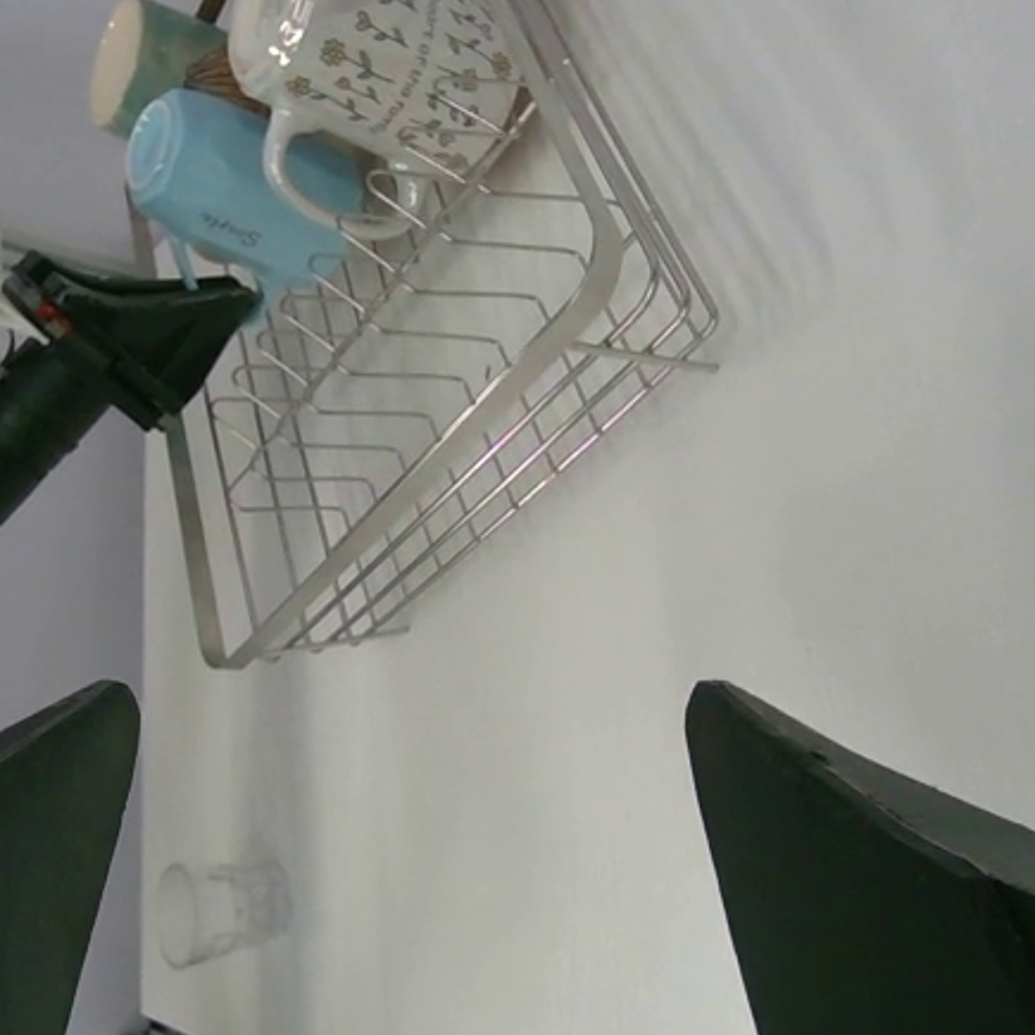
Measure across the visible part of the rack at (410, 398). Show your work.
Actual span ~ 30.6 cm
Edge pixels: (183, 533), (630, 155)
Span in the image = sqrt((630 - 183)**2 + (533 - 155)**2) = 585 px
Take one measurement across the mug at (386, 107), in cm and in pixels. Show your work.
Actual span ~ 11.9 cm
Edge pixels: (272, 107), (512, 107)
Span in the image = 512 - 272 = 240 px
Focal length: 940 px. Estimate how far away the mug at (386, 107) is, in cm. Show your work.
Depth = focal length * actual span / span in the image = 940 * 11.9 / 240 = 46.6 cm
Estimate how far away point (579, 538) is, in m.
0.441
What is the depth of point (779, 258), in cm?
36.9
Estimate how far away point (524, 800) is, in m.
0.456
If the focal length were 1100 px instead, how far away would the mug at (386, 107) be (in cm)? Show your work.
Depth = focal length * actual span / span in the image = 1100 * 11.9 / 240 = 54.5 cm
